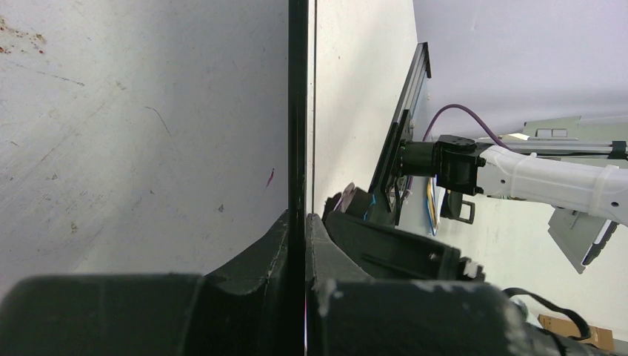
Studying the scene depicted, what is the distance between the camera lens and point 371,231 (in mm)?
218

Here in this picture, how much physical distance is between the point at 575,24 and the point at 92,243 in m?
0.78

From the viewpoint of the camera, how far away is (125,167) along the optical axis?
15.3 centimetres

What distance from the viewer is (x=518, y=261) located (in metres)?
2.42

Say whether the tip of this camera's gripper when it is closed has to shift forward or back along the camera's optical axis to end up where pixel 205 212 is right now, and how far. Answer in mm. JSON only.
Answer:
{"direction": "forward", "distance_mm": 51}

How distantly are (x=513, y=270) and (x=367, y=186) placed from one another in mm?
2519

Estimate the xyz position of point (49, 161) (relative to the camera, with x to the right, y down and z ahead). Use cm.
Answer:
(-10.5, -0.8, 12.6)

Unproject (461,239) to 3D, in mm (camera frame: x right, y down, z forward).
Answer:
(1213, 470, 2600)

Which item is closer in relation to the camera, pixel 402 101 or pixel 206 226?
pixel 206 226

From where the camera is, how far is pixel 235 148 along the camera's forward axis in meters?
0.22

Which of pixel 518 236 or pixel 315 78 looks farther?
pixel 518 236

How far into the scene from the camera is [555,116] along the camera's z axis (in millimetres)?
768

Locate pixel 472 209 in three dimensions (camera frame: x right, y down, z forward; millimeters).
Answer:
(1246, 212, 2473)

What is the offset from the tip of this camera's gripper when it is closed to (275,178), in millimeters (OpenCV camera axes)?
(-25, -20, 114)

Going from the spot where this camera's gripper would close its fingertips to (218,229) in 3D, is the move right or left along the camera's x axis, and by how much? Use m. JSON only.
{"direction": "left", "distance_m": 0.056}

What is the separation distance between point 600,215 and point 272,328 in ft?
1.54

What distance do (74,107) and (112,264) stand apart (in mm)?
73

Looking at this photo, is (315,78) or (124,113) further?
(315,78)

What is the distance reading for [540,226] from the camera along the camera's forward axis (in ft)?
7.98

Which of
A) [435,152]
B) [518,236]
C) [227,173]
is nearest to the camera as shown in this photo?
[227,173]

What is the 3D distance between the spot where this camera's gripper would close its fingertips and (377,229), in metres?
0.08

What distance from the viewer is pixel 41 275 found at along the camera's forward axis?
4.99 inches

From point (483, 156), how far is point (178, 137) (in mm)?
433

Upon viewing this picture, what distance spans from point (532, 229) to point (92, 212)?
2.94 metres

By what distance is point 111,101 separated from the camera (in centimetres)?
14.5

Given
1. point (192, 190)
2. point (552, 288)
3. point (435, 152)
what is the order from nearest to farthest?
point (192, 190), point (435, 152), point (552, 288)

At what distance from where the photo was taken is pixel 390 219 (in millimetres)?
564
